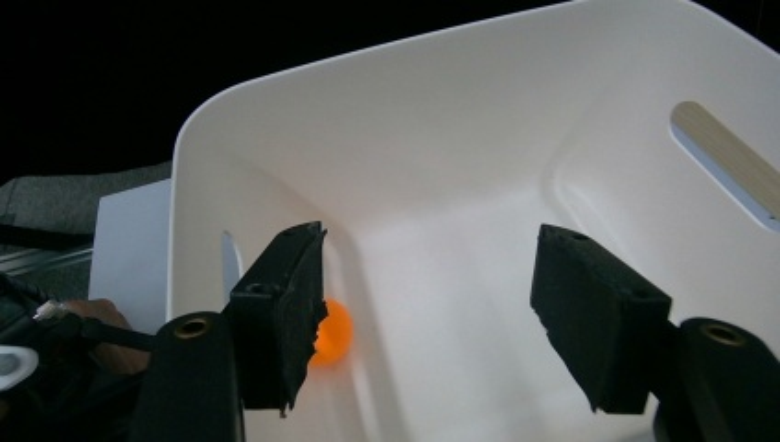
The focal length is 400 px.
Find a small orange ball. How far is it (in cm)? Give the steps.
Position in the image: (333, 332)
Edges: (327, 363), (342, 304)
Apparent size = √((342 - 327)² + (363 - 304)²) = 61 px
Actual size ≈ 3.8 cm
Depth = focal length × actual size / apparent size = 400 × 3.8 / 61 = 24.9 cm
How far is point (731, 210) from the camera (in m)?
0.206
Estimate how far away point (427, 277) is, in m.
0.288
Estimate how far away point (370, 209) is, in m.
0.288
